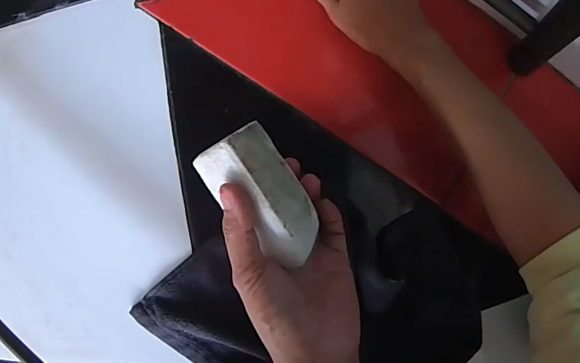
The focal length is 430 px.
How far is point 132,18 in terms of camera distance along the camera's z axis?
404mm

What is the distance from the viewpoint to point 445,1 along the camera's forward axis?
1.349 ft

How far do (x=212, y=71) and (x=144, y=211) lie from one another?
153 mm

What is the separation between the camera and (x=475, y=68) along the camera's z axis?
1.370ft

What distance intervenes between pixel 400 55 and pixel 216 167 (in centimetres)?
18.2

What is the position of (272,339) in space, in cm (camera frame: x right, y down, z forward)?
(-0.9, 9.6, 24.9)

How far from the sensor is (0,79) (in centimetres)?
40.9

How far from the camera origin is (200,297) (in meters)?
0.39

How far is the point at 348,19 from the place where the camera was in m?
0.36

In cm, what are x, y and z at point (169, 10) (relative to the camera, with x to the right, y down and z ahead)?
(-12.3, -17.2, 40.3)

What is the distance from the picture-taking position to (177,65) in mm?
405

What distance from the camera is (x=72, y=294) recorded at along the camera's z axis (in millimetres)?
405

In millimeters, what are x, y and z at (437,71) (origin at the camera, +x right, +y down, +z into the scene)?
(118, -84, 319)

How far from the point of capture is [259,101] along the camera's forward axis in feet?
1.34

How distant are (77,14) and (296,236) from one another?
0.35m
